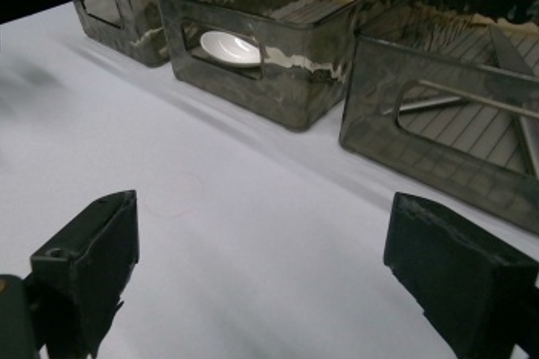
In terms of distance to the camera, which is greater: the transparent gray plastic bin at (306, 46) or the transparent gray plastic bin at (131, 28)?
the transparent gray plastic bin at (131, 28)

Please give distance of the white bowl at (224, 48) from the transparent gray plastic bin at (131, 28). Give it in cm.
9.4 centimetres

